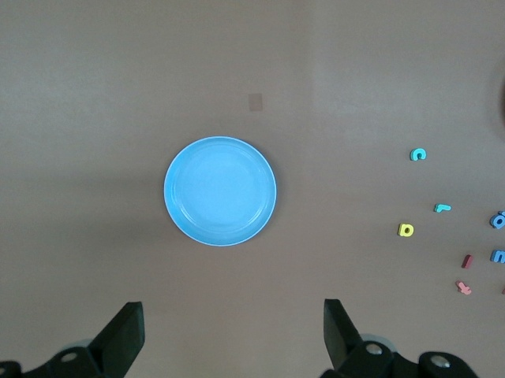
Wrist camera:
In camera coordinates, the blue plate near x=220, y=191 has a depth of 561 mm.
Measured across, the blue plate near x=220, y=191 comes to 199 mm.
